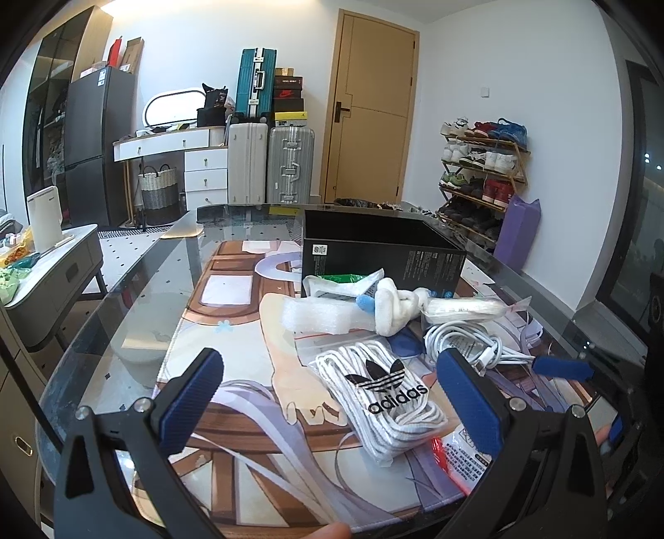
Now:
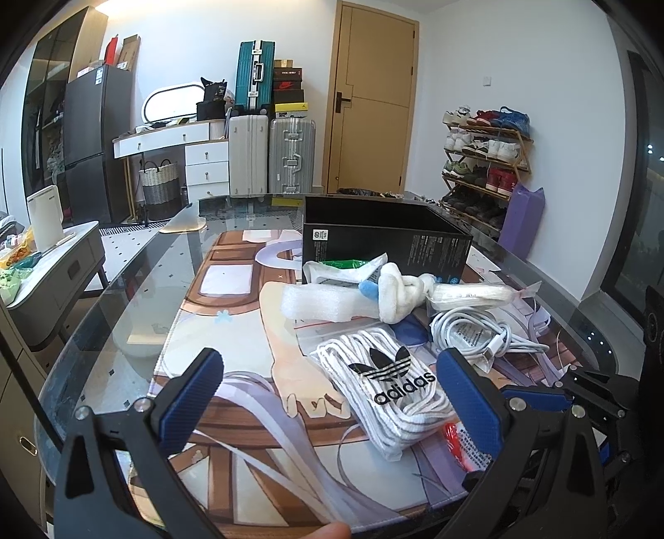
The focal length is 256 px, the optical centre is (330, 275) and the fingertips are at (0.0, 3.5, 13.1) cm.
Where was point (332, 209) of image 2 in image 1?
[331, 223]
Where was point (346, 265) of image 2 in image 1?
[344, 279]
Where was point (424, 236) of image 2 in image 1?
[420, 252]
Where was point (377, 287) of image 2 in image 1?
[373, 301]
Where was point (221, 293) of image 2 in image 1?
[222, 303]
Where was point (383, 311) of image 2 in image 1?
[379, 324]
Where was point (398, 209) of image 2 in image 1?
[394, 224]
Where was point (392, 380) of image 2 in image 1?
[386, 391]
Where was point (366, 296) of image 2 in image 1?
[363, 309]
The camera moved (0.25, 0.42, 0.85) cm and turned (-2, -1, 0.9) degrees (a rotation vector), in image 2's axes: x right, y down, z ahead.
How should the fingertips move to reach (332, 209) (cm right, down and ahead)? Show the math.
Match in image 1: (331, 223)
Lens distortion: small
Corrected for the turn = (331, 223) rotated by (2, 1, -0.9) degrees = (335, 214)
Shift in y = 214 - 209 = 5 px, too small to triangulate
Depth: about 30.8 cm
Right of the camera: about 0.2 cm
Down from the camera: about -8.2 cm
Offset = (right, down, depth) - fingertips = (0.2, -8.2, 30.8) - (0.0, 3.5, 13.1) = (0.2, -11.7, 17.7) cm
Is that point where the fingertips would close? no
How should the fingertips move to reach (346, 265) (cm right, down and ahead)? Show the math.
Match in image 1: (344, 279)
Lens distortion: small
Corrected for the turn = (344, 279) rotated by (2, 1, -0.9) degrees = (348, 270)
Shift in y = 270 - 265 = 5 px, too small to triangulate
Depth: about 21.5 cm
Right of the camera = (x - centre x) * depth / focal length = (346 - 330) * 21.5 / 256 = 1.3 cm
Down from the camera = (y - centre y) * depth / focal length = (265 - 275) * 21.5 / 256 = -0.8 cm
Offset = (right, down, depth) - fingertips = (1.3, -0.8, 21.5) - (0.0, 3.5, 13.1) = (1.3, -4.3, 8.4) cm
Is that point where the fingertips would close? no
